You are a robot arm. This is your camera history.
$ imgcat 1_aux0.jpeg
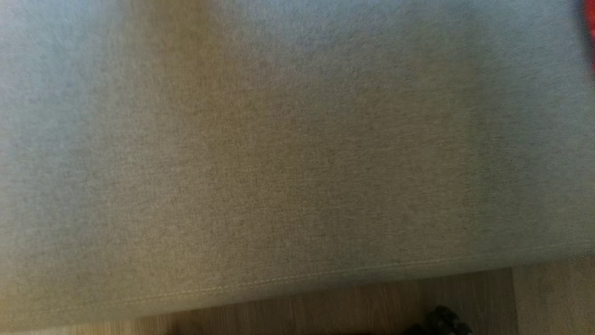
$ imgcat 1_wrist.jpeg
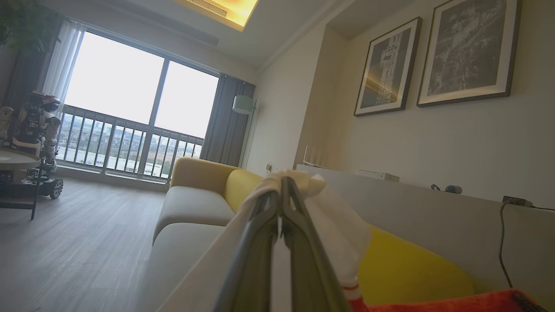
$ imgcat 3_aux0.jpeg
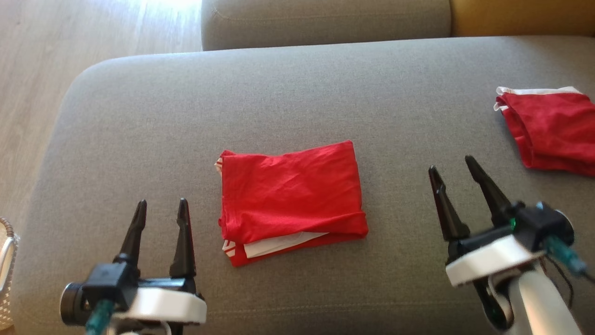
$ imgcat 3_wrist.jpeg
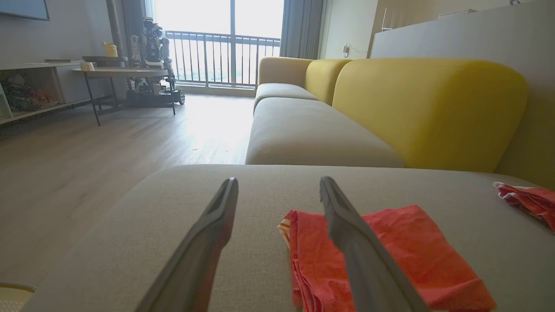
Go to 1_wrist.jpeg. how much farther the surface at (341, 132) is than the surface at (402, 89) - 1.6 ft
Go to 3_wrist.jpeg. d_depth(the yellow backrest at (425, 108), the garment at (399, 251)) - 1.6 ft
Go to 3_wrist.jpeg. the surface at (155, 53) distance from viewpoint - 7.9 ft
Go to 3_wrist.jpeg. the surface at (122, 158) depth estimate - 4.3 ft
